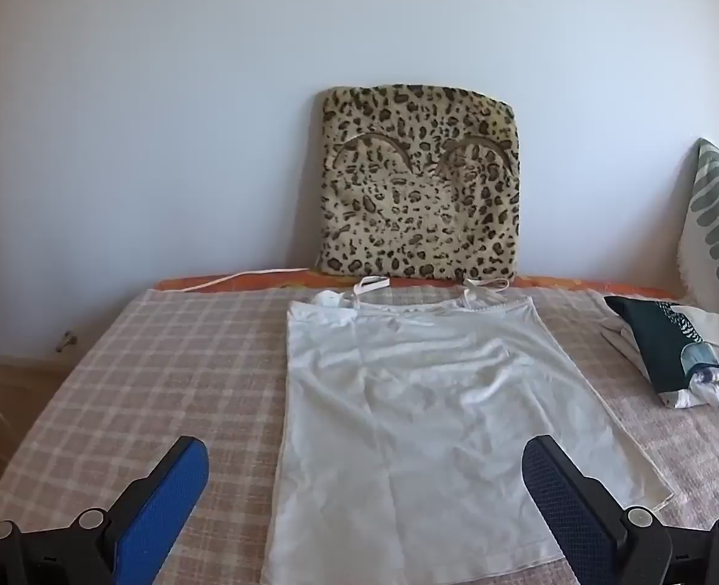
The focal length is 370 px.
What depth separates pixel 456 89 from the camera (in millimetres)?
591

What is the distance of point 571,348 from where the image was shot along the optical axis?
44.1 cm

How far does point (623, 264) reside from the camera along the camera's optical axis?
28.85 inches

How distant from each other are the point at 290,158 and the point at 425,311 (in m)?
0.40

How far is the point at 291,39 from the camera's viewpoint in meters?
0.59

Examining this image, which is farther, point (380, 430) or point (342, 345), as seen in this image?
point (342, 345)

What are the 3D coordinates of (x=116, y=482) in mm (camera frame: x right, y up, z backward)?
(-226, -167, -255)

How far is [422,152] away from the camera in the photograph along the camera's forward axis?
24.86 inches

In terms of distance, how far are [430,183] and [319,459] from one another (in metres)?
0.51

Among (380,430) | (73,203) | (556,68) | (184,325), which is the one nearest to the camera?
(380,430)

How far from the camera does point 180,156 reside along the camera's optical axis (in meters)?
0.69

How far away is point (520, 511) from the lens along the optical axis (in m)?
0.24

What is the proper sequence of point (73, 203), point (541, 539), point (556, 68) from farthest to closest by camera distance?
1. point (73, 203)
2. point (556, 68)
3. point (541, 539)

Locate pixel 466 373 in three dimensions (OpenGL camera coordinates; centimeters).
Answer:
(12.2, -9.1, -40.6)

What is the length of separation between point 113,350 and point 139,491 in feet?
1.58

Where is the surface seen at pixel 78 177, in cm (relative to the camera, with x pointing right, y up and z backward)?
(-69.1, 30.3, -69.7)

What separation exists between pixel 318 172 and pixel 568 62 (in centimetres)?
57.9

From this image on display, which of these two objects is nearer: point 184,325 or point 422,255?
point 184,325

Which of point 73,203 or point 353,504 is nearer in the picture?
point 353,504

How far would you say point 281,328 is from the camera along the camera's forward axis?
49.7 centimetres

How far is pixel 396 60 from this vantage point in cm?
60.7

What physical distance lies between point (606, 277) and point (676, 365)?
0.49 metres

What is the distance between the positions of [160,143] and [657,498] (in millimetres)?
977
